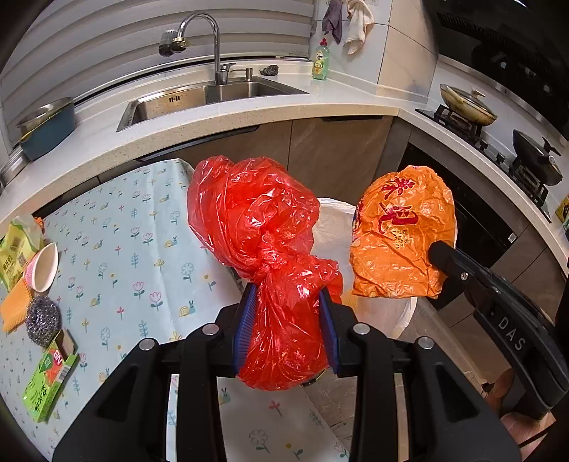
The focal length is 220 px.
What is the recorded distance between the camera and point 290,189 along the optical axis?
12.6 cm

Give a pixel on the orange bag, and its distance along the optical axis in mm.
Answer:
(405,231), 155 mm

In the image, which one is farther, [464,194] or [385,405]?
[464,194]

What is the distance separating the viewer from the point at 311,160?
2.238 ft

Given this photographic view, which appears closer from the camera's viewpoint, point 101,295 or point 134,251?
point 101,295

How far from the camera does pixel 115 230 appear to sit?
26.5 centimetres

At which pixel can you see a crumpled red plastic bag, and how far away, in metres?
(260, 227), 0.115 metres

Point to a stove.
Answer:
(484, 145)

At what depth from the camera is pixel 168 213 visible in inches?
11.59

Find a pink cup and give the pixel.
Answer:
(44, 263)

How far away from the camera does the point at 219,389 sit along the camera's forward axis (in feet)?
0.504

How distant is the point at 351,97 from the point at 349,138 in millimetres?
153

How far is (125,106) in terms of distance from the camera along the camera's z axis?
55.4 centimetres

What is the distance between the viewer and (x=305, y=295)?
0.344 ft

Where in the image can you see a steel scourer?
(43, 320)

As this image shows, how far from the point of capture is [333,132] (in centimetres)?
64.0

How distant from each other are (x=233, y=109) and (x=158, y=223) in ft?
1.038

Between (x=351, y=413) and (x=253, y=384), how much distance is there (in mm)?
910

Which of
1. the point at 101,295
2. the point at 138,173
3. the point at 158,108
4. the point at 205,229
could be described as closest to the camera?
the point at 205,229

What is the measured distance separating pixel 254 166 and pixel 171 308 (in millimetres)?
176

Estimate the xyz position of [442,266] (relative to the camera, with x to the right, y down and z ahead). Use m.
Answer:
(0.113, 0.025, 0.126)

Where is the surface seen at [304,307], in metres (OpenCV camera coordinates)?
(0.009, 0.038, 0.104)

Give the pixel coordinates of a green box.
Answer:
[48, 380]
